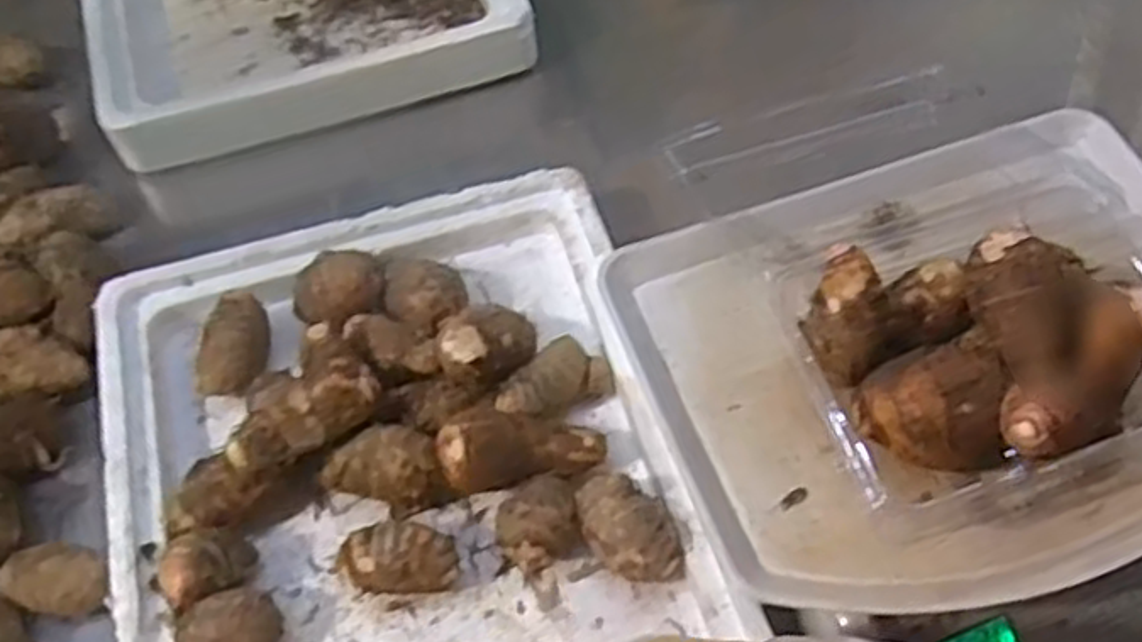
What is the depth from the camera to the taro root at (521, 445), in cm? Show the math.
Opposite edges: (440, 466), (603, 434)
True size across the line of sight ≈ 8.7 cm
Apparent size = sqrt((603 - 440)^2 + (466 - 434)^2) = 166 px
Focal length ≈ 1070 px
Distance from the camera = focal length * true size / apparent size = 1070 * 8.7 / 166 = 56.1 cm
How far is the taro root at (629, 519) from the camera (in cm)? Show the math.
Opposite edges: (628, 475), (628, 581)
True size across the line of sight ≈ 5.4 cm
Apparent size = 581 - 475 = 106 px
Distance from the camera = focal length * true size / apparent size = 1070 * 5.4 / 106 = 54.5 cm
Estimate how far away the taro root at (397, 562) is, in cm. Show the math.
Opposite edges: (337, 555), (460, 558)
True size across the line of sight ≈ 6.3 cm
Apparent size = sqrt((460 - 337)^2 + (558 - 555)^2) = 123 px
Distance from the camera = focal length * true size / apparent size = 1070 * 6.3 / 123 = 54.8 cm
